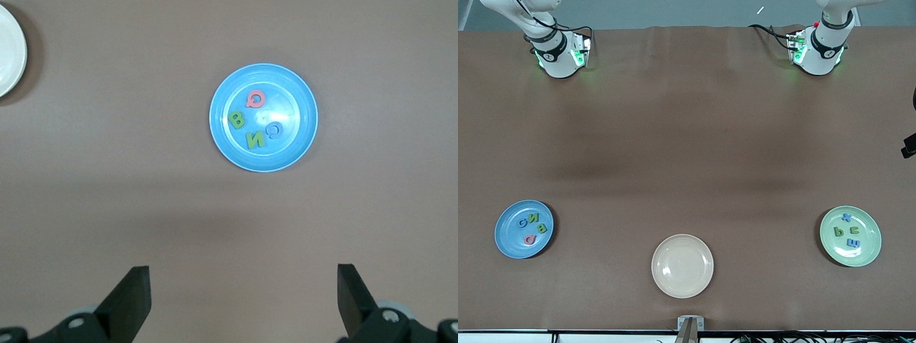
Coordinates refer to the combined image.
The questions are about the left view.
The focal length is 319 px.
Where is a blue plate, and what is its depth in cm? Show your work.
Position in the image: (299, 92)
Endpoints: (263, 63), (263, 172)
Apparent size = 172 - 63 = 109 px
True size ≈ 19.9 cm
Depth = focal length × true size / apparent size = 319 × 19.9 / 109 = 58.2 cm
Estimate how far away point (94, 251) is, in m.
0.62
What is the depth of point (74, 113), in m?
0.60
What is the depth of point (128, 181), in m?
0.61
